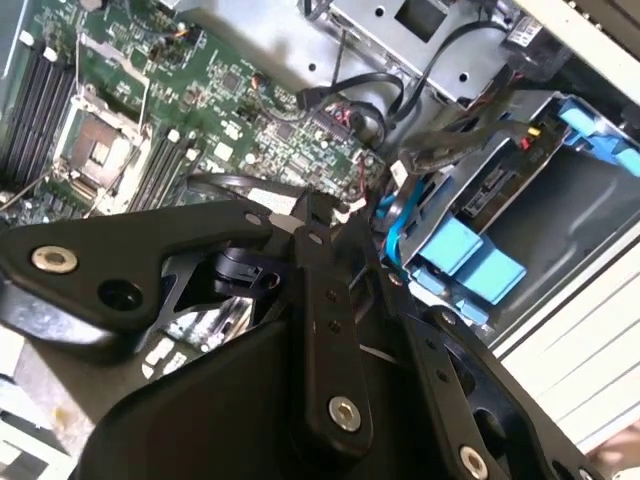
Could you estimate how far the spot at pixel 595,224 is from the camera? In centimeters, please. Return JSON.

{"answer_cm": 21.1}

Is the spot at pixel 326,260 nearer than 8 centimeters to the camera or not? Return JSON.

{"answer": false}

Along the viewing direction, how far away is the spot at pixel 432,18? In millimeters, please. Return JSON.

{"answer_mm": 223}

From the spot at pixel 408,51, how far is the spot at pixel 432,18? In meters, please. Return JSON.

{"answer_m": 0.021}

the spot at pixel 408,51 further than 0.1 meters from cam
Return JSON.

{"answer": true}

